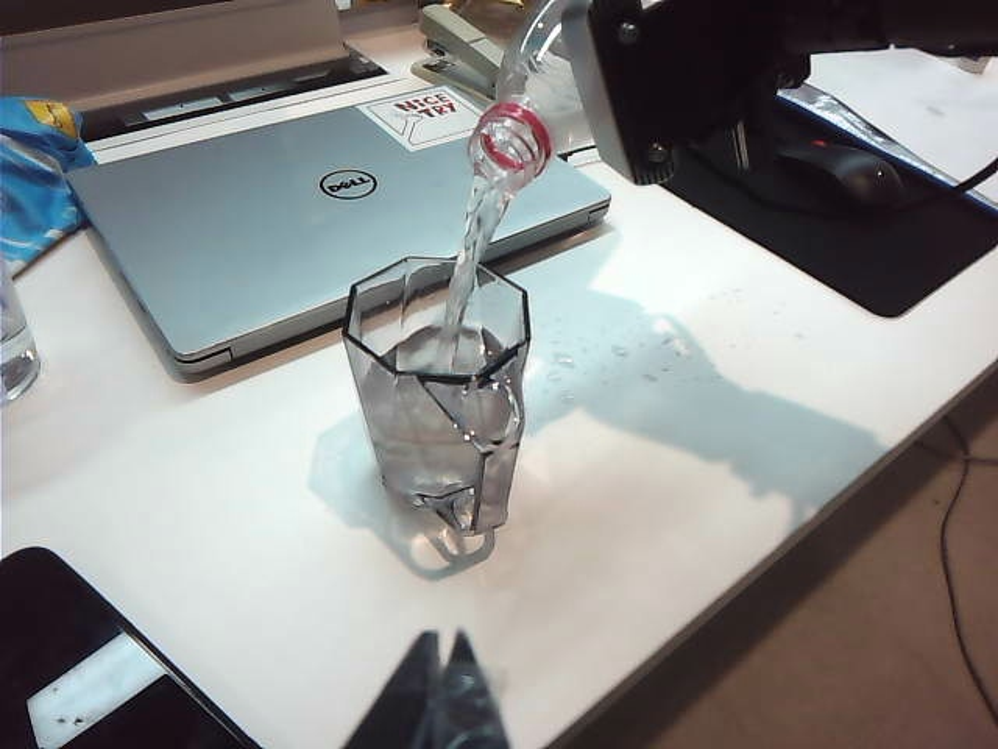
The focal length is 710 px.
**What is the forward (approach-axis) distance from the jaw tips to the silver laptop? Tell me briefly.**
38cm along the approach axis.

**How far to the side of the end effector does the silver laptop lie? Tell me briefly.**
About 17cm to the left, I think.

